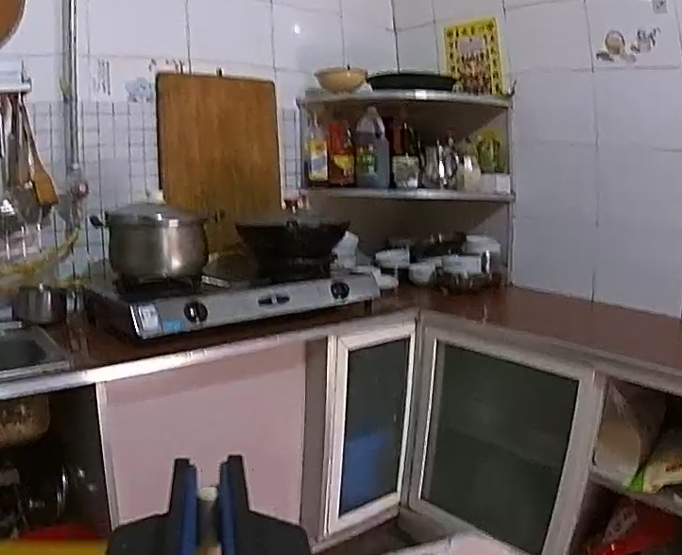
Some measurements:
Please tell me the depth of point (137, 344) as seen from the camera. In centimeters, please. It's 116.7 cm away.
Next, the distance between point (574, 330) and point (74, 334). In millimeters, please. Somewhere around 1223 mm.
